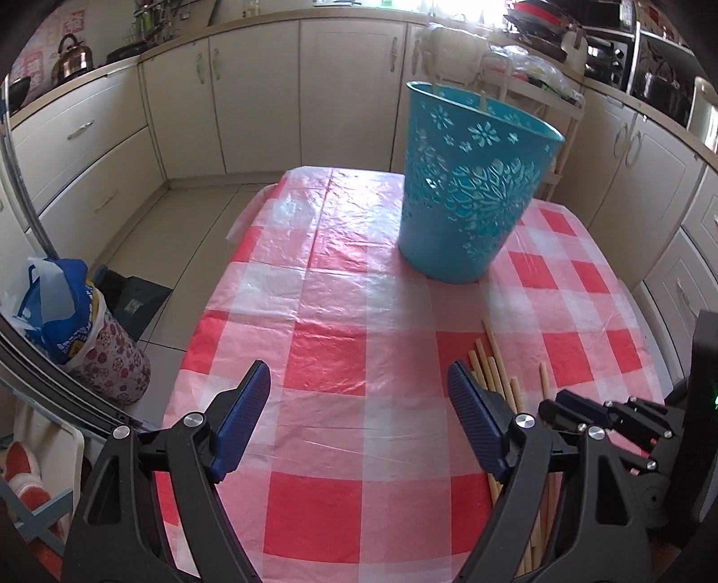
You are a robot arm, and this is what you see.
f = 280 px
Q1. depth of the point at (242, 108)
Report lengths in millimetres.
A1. approx. 858 mm

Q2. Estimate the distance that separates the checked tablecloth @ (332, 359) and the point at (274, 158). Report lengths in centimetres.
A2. approx. 110.9 cm

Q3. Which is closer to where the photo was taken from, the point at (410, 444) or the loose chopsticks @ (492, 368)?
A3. the point at (410, 444)

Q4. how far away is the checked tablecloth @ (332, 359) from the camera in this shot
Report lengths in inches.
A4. approx. 7.6 in

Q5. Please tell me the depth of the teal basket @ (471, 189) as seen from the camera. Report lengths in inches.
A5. approx. 6.6 in

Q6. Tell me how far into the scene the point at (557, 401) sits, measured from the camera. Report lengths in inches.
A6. approx. 6.4 in

